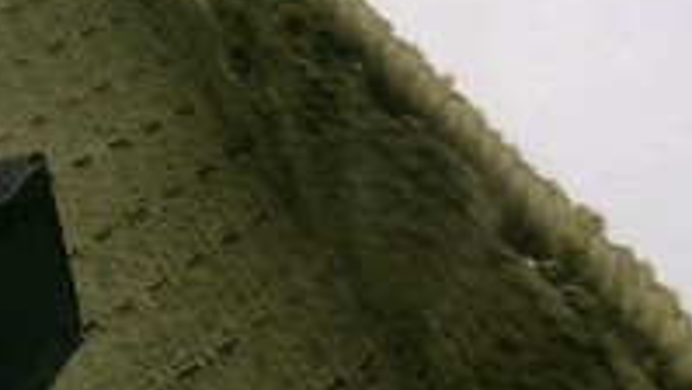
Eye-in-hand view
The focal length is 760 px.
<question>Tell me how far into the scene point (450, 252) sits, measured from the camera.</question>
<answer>121 mm.</answer>
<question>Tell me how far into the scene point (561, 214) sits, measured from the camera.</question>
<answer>89 mm.</answer>
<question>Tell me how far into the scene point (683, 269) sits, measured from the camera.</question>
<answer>217 mm.</answer>
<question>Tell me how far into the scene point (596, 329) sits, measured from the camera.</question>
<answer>88 mm.</answer>
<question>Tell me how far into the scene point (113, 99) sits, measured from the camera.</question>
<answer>251 mm.</answer>
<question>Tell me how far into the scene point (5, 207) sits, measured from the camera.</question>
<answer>79 mm.</answer>
